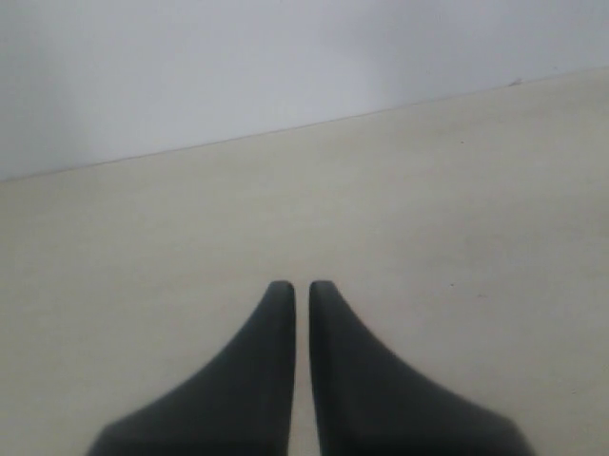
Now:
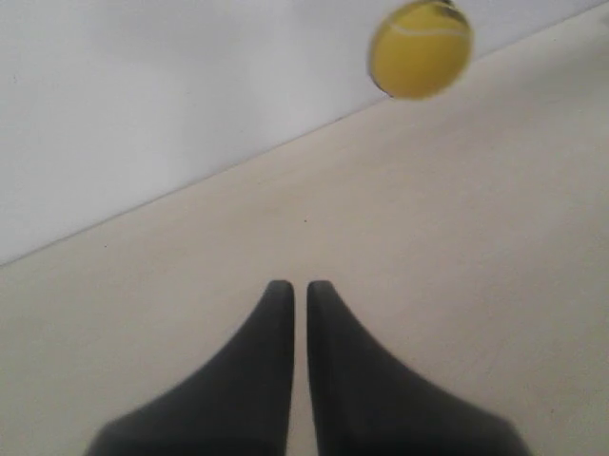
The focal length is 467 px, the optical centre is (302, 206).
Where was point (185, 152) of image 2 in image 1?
[375, 77]
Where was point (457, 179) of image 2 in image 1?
out of view
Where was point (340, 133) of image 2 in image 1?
[512, 89]
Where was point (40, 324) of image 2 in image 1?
[251, 167]
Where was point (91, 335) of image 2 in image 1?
[283, 177]
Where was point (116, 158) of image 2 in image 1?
[325, 70]
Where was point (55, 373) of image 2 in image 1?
[256, 191]
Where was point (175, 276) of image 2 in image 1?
[346, 157]
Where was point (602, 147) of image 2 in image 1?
out of view
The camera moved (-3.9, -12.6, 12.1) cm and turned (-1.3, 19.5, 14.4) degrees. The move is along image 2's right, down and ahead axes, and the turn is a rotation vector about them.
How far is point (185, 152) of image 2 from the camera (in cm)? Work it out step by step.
In image 1: (375, 77)
Lens distortion: small
Without the rotation = (375, 77) rotated by (1.3, -19.5, -14.4) degrees = (179, 69)
Disparity in y = 69 − 152 = -83 px
Pixels from centre = 69 − 206 = -137 px
Depth = (focal length × move down − pixels from centre × move ahead) / disparity = (467 × (-12.6) − (-137) × 12.1) / (-83) = (-5884.2 − (-1657.7)) / (-83) = -4226.5 / (-83) = 50.9 cm
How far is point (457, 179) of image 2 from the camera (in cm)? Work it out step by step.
In image 1: out of view, so can't triangulate
Estimated depth ≈ 47.3 cm
